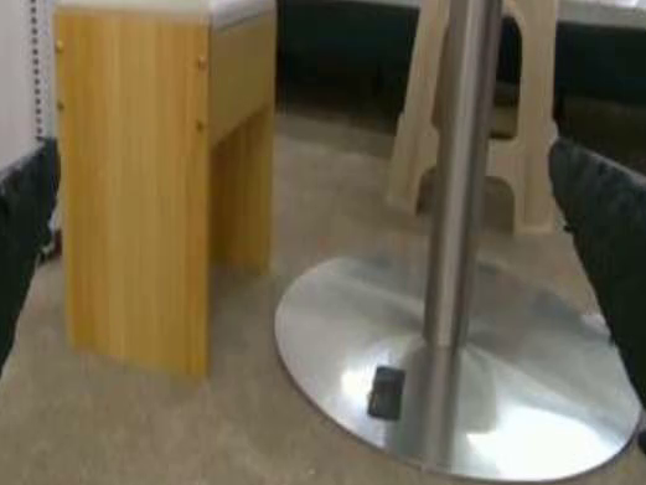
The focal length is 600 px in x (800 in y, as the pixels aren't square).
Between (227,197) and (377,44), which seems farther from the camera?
(377,44)

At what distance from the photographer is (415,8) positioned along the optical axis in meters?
1.960

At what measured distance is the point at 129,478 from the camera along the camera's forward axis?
2.428 ft

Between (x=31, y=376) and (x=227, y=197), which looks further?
(x=227, y=197)

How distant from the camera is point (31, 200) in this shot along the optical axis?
0.105m

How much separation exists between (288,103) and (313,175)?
2.375ft

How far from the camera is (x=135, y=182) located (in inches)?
33.05

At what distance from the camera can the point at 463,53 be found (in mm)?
892

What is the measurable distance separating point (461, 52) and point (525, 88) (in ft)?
1.782

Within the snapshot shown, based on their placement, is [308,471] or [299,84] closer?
[308,471]

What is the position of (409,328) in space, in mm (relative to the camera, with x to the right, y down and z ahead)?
(145, 105, 1058)

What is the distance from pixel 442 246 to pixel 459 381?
15.6cm

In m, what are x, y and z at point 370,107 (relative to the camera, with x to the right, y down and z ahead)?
(0.187, -0.411, 2.407)

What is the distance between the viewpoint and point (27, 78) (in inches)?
40.35

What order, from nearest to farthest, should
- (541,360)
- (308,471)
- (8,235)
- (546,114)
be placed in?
(8,235) < (308,471) < (541,360) < (546,114)

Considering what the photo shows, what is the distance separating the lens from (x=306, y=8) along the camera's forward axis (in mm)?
2115

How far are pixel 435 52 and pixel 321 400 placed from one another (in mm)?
815

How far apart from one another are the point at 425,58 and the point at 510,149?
0.253 m

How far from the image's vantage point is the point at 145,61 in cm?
79.1

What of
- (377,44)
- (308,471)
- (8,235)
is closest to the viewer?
(8,235)

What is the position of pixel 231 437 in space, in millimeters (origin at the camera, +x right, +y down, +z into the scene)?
(-124, 193, 820)

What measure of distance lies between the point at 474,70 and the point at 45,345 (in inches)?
28.95

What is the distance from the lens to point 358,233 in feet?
4.609
